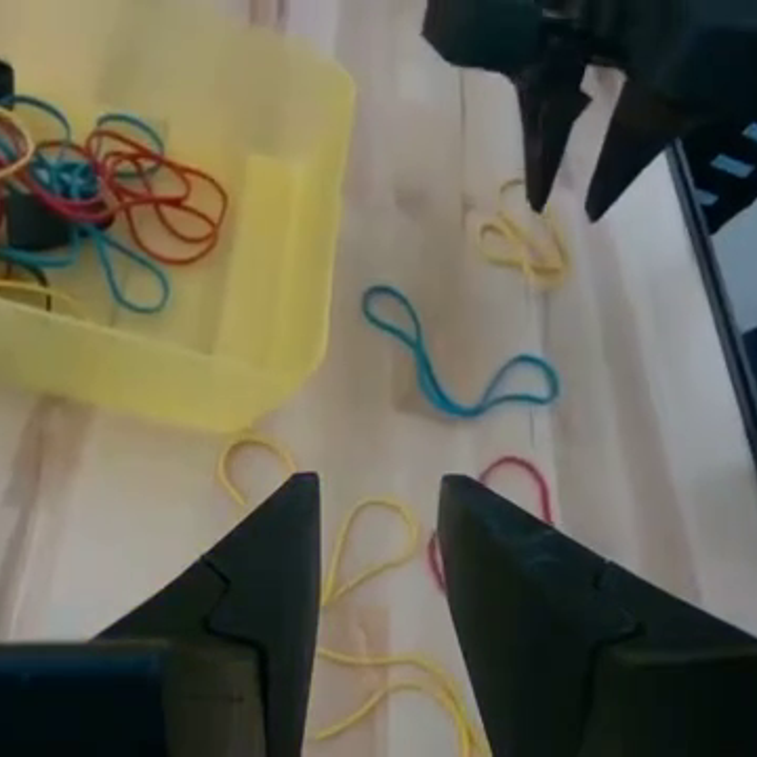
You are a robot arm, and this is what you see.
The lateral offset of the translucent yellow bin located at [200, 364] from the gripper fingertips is 0.05 meters to the left.
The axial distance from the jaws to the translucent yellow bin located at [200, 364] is 0.12 meters.
